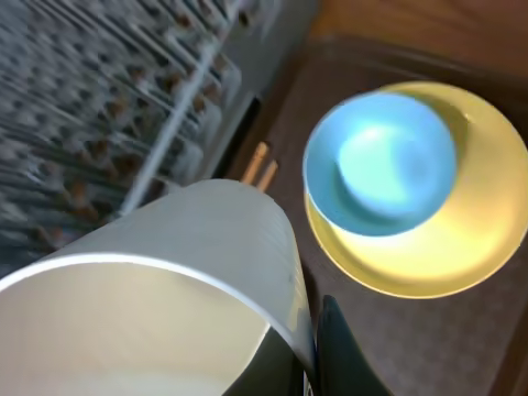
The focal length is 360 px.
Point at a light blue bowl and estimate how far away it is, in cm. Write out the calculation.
Pixel: (378, 166)
Edge pixels: (379, 92), (379, 235)
Size in the image = 235 - 92 = 143 px
Physical size ~ 12.1 cm
Distance from the camera = focal length * physical size / size in the image = 360 * 12.1 / 143 = 30.5 cm
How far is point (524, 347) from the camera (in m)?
0.270
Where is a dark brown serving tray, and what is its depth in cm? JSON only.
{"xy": [449, 345], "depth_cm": 28.7}
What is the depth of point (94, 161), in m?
0.425
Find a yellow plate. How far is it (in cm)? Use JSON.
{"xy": [425, 263], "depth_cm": 30.1}
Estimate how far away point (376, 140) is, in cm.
33.2
